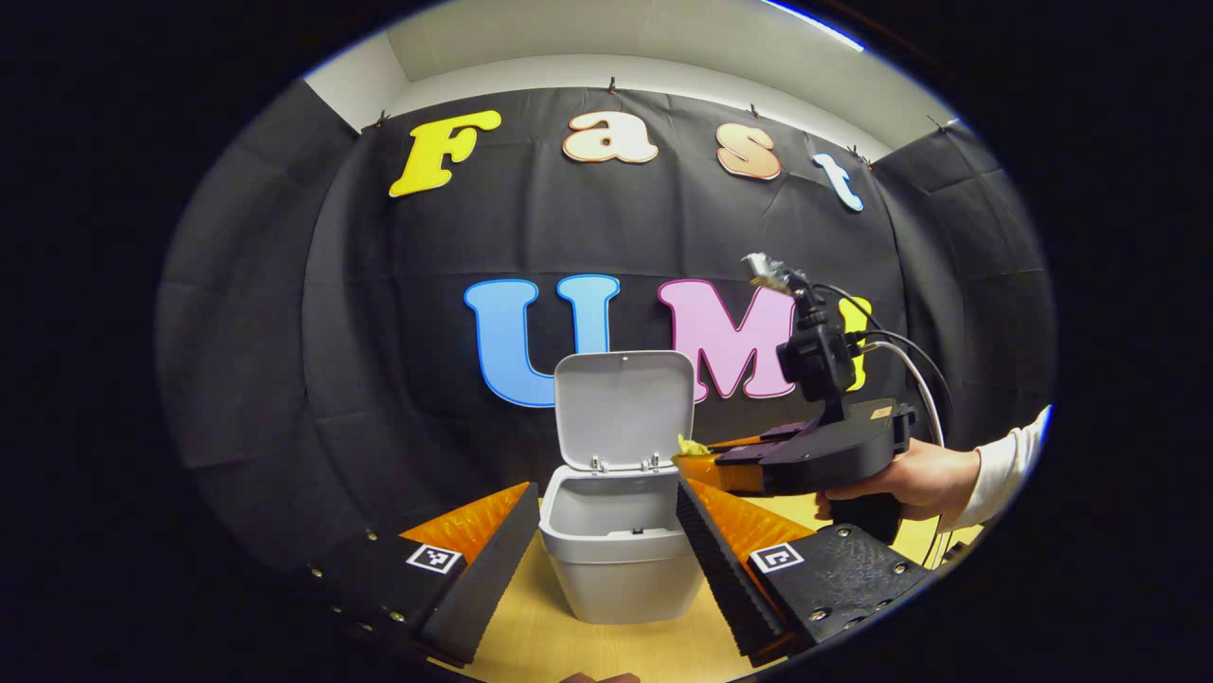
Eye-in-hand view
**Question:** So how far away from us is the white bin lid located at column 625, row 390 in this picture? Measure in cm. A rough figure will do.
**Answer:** 42 cm

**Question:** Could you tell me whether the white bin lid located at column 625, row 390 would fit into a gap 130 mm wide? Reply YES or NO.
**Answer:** NO

